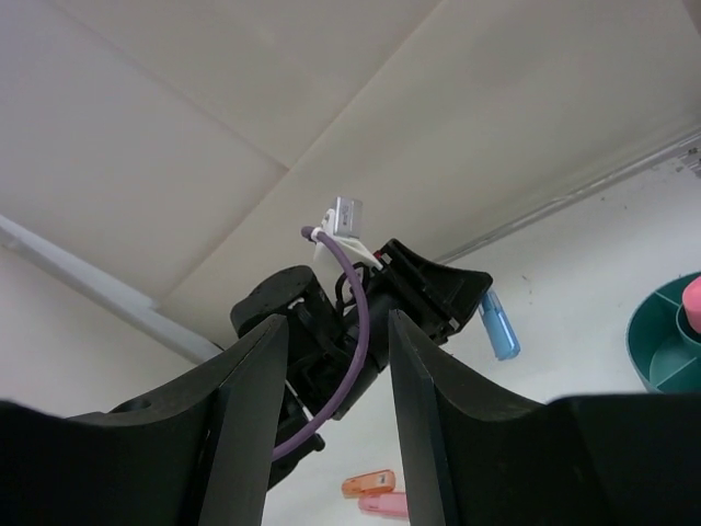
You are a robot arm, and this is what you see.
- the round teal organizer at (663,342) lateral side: right
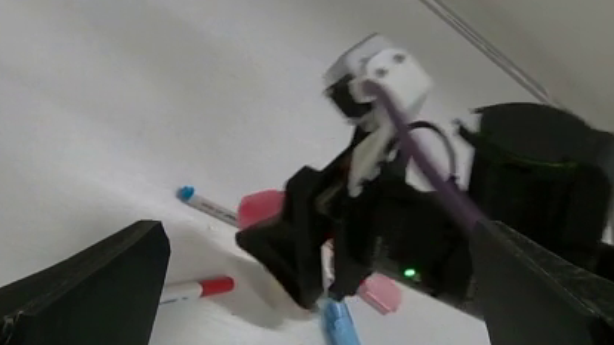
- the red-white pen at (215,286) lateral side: left
